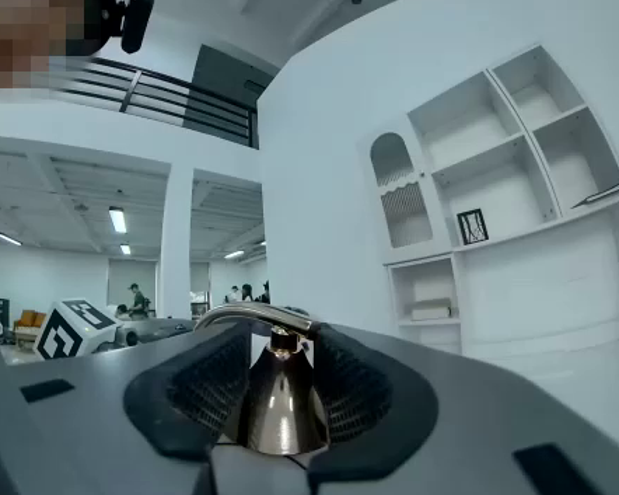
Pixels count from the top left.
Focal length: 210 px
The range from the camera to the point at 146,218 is 9.5 feet.
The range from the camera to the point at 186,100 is 6.4 feet.
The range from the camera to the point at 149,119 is 4.6 feet.
